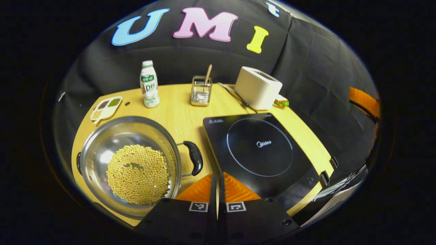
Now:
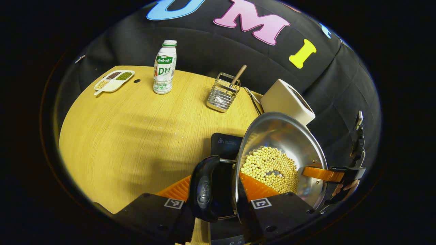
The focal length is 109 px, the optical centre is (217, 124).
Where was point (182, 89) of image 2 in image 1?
[168, 99]
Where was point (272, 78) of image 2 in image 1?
[238, 68]
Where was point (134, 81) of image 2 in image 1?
[125, 104]
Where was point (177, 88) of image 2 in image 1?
[164, 99]
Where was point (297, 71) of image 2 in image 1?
[258, 55]
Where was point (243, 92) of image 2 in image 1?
[218, 87]
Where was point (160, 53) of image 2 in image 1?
[142, 74]
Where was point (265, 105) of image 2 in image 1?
[239, 91]
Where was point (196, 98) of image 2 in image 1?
[181, 102]
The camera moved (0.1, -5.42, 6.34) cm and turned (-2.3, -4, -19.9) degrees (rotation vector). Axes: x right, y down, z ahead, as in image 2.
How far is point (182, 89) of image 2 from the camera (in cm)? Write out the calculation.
Same point in image 1: (168, 99)
Lens distortion: too large to triangulate
Estimated depth ≈ 35.8 cm
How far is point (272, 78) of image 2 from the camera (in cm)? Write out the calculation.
Same point in image 1: (238, 68)
Lens distortion: too large to triangulate
Estimated depth ≈ 58.8 cm
